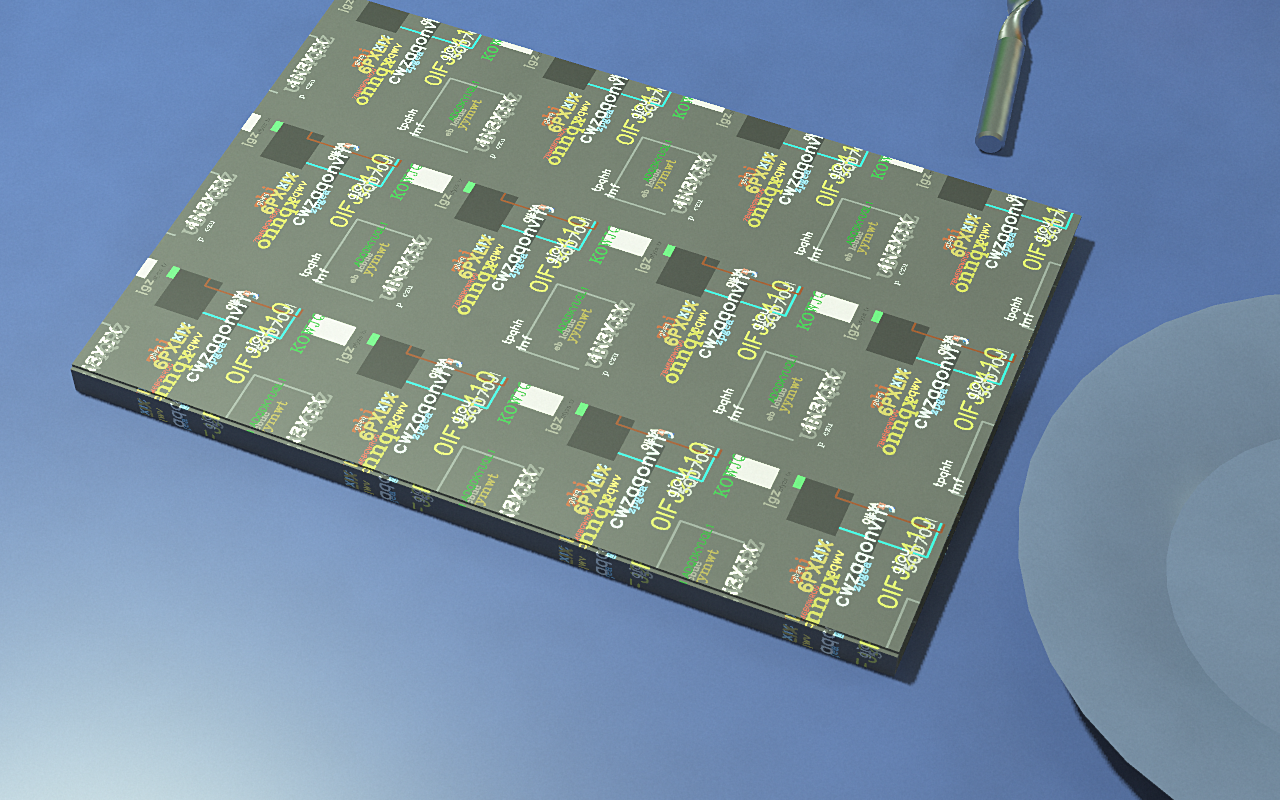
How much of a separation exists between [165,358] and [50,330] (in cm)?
4.0

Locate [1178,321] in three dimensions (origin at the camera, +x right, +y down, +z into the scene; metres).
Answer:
(0.144, -0.021, 0.685)

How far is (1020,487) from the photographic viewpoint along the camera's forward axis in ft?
2.202

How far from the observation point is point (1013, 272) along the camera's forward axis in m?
0.705

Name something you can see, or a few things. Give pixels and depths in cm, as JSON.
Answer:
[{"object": "book", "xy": [597, 324], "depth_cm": 69.1}]

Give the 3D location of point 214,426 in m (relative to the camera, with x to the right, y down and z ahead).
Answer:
(-0.112, 0.007, 0.673)

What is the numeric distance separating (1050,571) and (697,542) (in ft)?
0.290

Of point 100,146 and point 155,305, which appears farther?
point 100,146

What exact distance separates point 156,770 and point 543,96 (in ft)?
0.777

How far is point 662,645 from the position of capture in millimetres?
639

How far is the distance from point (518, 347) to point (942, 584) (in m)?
0.130

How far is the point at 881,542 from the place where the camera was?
64.7 cm

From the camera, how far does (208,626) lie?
641 millimetres

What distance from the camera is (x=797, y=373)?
2.236 ft

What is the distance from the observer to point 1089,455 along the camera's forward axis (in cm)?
66.0

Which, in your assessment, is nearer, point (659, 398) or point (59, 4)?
point (659, 398)

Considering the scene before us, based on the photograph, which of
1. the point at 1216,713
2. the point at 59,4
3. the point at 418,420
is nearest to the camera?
the point at 1216,713

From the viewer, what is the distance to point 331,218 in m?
0.714
